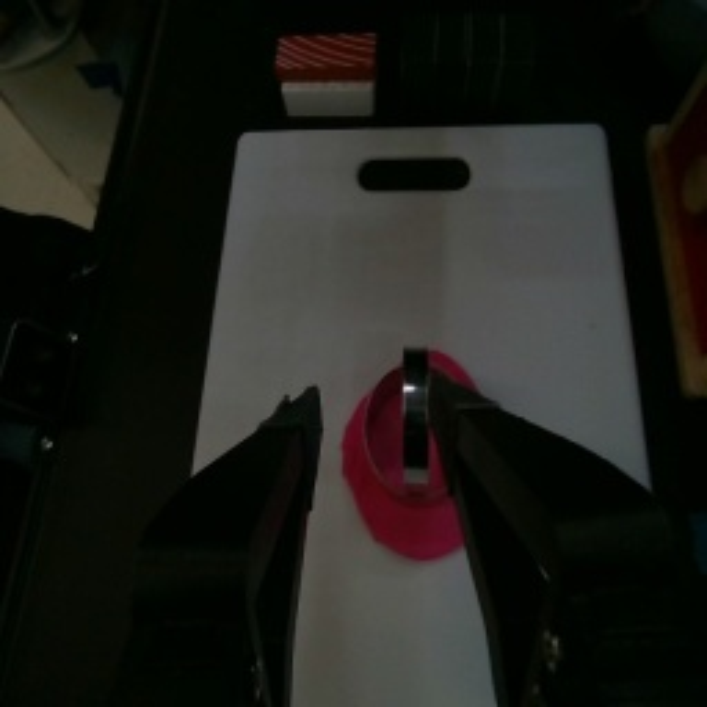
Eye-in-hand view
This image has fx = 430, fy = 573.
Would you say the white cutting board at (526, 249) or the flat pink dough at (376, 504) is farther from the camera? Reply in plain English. The white cutting board is the more distant one.
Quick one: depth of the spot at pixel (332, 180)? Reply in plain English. Somewhere near 31.9 cm.
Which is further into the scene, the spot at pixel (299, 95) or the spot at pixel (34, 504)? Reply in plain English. The spot at pixel (299, 95) sits farther back.
